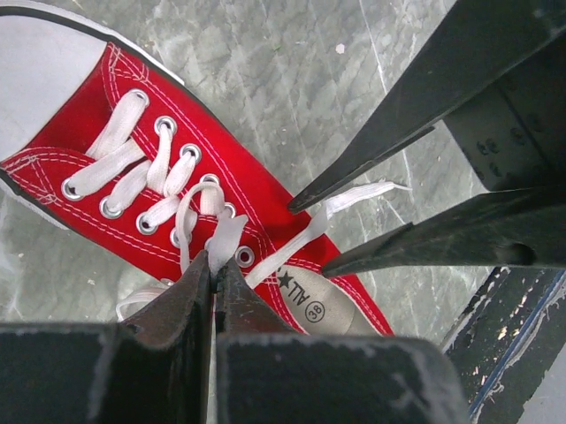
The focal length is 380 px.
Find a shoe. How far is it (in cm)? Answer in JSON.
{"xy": [71, 115], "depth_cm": 15.2}
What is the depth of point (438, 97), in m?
0.11
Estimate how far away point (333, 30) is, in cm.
24.5
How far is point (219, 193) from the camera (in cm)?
17.5
